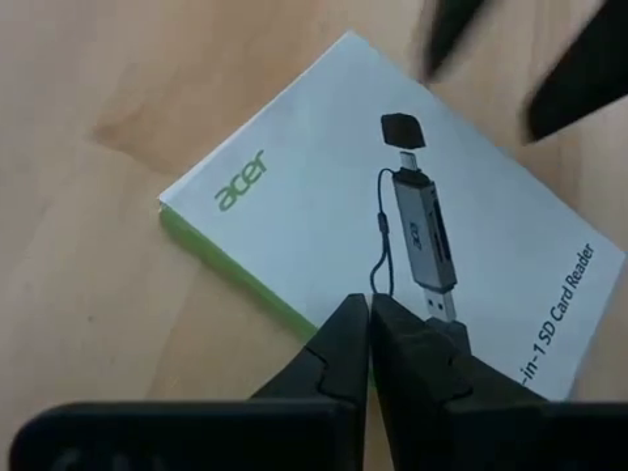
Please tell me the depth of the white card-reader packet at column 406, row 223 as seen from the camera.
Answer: 12.9 centimetres
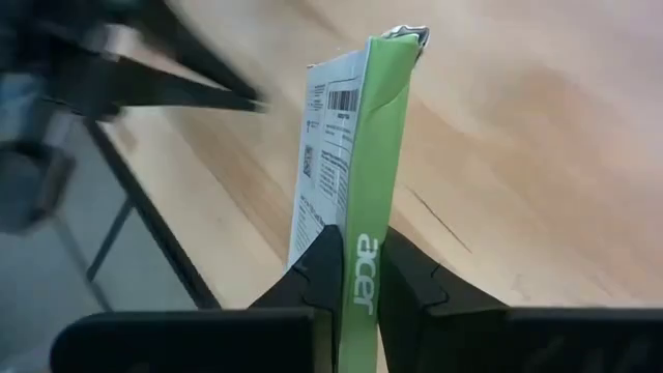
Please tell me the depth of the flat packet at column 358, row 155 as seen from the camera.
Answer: 8.4 centimetres
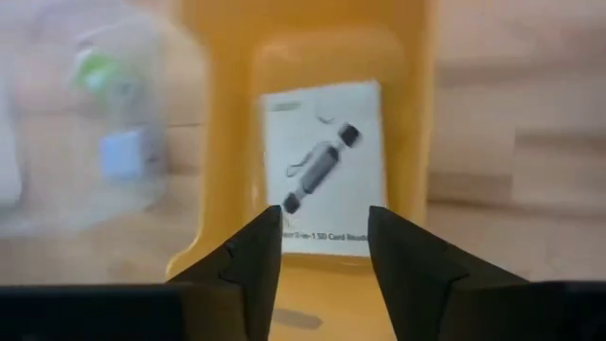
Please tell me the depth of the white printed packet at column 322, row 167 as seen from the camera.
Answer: 22.7 centimetres
